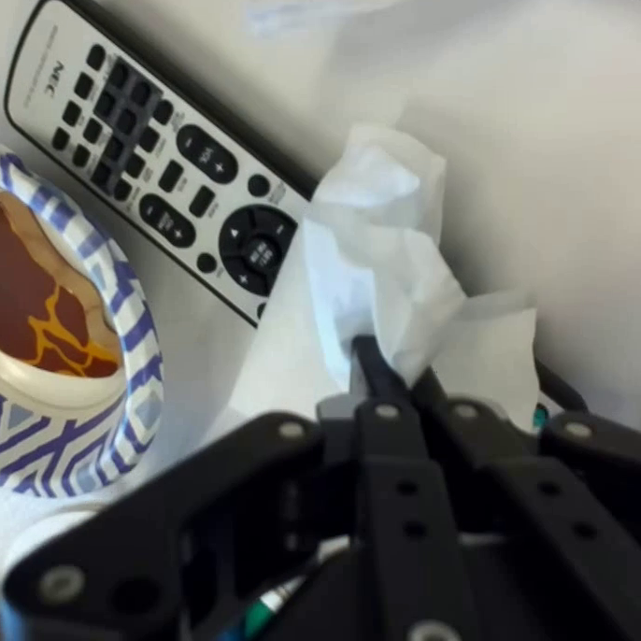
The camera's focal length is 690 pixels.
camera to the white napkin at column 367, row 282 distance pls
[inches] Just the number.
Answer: 6.3
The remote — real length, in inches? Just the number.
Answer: 4.1
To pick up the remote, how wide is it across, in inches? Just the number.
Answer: 1.9
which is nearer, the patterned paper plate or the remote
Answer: remote
